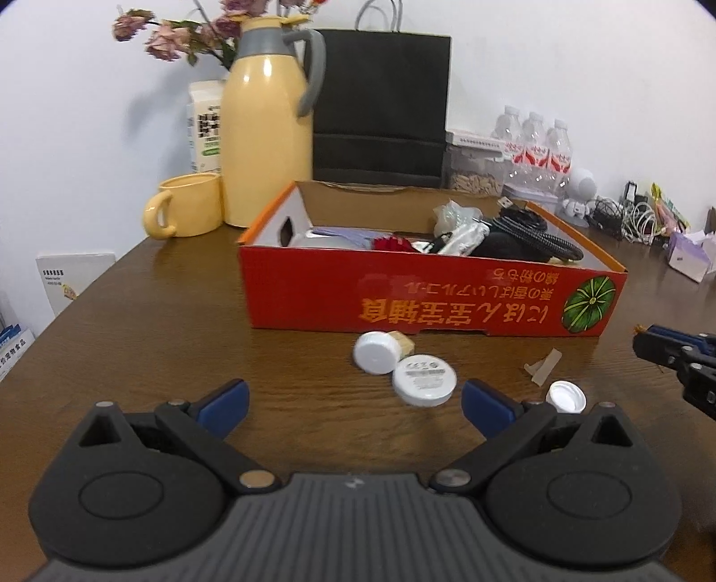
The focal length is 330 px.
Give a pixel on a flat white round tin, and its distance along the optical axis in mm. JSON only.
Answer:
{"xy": [424, 379], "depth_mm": 206}

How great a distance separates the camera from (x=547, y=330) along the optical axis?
0.257 meters

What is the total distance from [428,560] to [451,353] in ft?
0.698

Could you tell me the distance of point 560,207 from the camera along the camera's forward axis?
0.659m

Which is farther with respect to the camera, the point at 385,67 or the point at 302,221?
the point at 385,67

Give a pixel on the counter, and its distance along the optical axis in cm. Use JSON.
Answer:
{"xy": [157, 323], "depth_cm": 25.8}

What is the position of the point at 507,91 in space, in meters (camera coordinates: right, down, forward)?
(0.324, -0.445, 0.560)

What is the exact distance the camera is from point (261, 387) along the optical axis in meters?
0.206

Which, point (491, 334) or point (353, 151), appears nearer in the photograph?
point (491, 334)

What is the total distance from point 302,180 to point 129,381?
320mm

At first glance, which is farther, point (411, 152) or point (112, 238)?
point (112, 238)

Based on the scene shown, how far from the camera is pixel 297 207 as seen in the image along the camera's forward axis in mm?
398

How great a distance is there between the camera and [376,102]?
50.1 cm

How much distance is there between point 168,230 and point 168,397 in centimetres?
30.5

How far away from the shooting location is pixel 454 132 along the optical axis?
482mm

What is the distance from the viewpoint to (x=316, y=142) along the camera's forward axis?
53.4 cm

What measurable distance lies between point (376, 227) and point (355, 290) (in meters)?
0.232

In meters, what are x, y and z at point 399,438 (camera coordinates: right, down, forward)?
(0.024, 0.079, 0.177)

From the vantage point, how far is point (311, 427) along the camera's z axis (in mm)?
182
